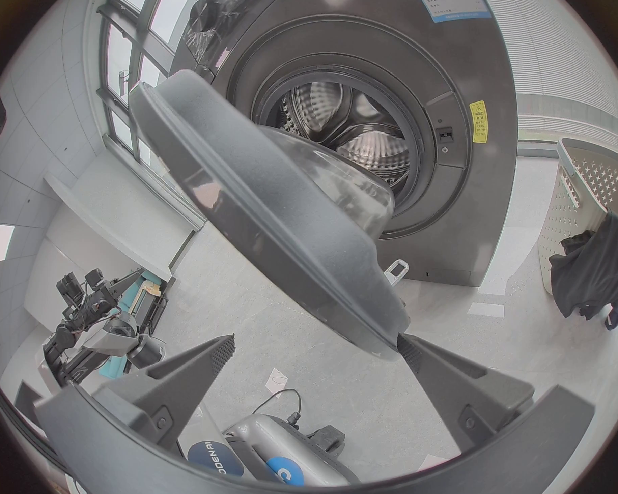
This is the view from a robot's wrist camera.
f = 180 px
1. What's the depth of point (172, 289) in this frame, in millimeters? A rough figure will do. Just the number.
2275
2. What is the distance between the camera and point (298, 382), in millimeters? A rough figure will do. Just the number.
531
3. In the actual world, point (298, 382) is how far from point (458, 231), in millimeters? A rough figure will do. Just the number.
662
4. Measure point (167, 235) to point (222, 316), straight line. Report lengths in millimeters. A rough figure will do. Just the number.
2566
